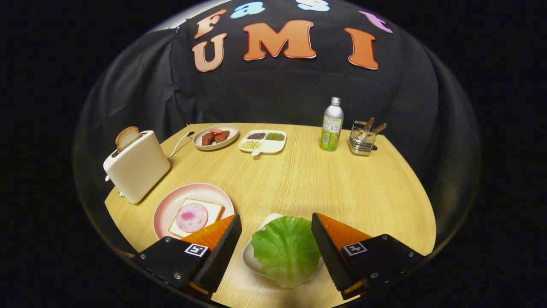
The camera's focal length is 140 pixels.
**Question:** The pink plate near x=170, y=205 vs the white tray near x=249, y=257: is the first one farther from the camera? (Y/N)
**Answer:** Y

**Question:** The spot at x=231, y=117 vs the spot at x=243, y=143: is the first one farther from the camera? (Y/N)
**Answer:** Y

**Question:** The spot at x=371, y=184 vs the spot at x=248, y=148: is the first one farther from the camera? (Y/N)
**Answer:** N

